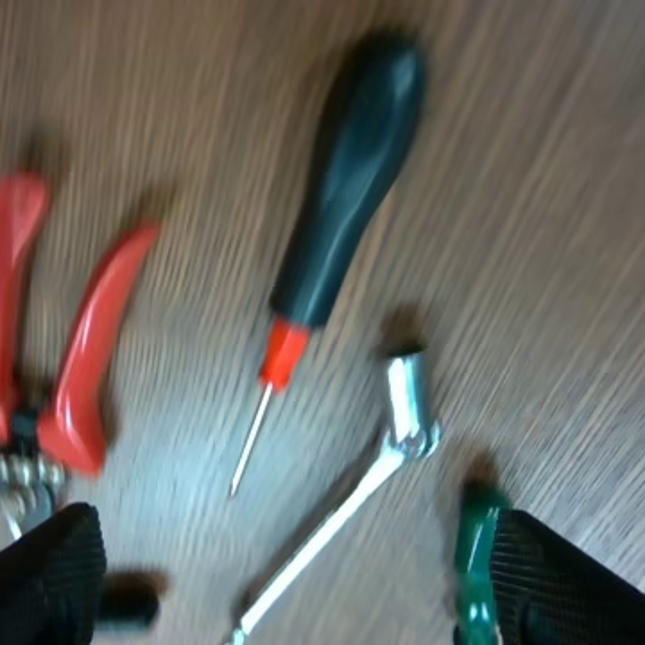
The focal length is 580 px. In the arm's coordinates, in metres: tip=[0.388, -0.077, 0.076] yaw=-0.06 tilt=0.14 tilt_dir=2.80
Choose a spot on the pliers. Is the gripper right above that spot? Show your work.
Pliers: pixel (36, 439)
Spot straight below the gripper: (336, 324)
Error right in the picture ≈ -0.102 m
Error up in the picture ≈ -0.047 m
Picture right, in the arm's axes = (cos(yaw), sin(yaw)) = (cos(-0.06), sin(-0.06)) = (0.998, -0.060)
Picture up, in the arm's axes = (-sin(yaw), cos(yaw)) = (0.060, 0.998)
Move = error right · picture right + error up · picture up = -0.102 · (0.998, -0.060) + (-0.047) · (0.060, 0.998) = (-0.105, -0.041) m
Target = tip + move = (0.388, -0.077) + (-0.105, -0.041) = (0.283, -0.118) m
Distance to move = √((-0.105)² + (-0.041)²) = 0.113 m
Lined up (within 0.02 m)? 0.113 ≥ 0.02, so no
